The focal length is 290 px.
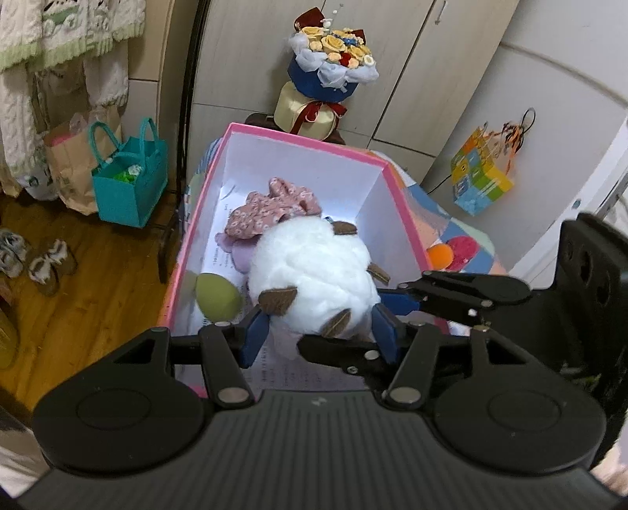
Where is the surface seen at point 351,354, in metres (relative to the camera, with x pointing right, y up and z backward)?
(0.017, -0.056, -0.137)

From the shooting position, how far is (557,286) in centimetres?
14.3

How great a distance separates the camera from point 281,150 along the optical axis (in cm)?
33.7

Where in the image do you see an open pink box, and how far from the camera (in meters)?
(397, 204), 0.322 meters

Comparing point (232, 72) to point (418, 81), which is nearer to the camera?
point (232, 72)

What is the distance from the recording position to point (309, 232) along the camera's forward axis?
0.162m

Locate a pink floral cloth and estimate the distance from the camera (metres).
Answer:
(271, 214), 0.261 metres

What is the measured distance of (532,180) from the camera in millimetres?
717

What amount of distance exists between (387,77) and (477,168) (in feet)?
1.498

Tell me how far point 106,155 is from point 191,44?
0.519 metres

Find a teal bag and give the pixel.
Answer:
(130, 184)

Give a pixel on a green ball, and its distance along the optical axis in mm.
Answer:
(218, 296), 245 mm

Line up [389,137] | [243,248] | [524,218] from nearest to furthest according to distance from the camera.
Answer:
[243,248], [524,218], [389,137]

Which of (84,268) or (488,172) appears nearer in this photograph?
(488,172)

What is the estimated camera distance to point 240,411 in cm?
5.2

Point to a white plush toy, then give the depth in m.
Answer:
[314, 275], 0.149 m

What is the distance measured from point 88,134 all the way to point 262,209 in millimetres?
875

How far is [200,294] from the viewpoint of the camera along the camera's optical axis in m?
0.244

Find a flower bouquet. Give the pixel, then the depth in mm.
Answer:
(330, 67), 627 mm

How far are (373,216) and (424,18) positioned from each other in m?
0.883

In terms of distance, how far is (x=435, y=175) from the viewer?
1.261 meters

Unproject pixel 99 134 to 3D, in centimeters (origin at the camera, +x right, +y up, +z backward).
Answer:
(-74.7, 37.1, -74.9)

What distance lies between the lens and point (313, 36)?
607 mm
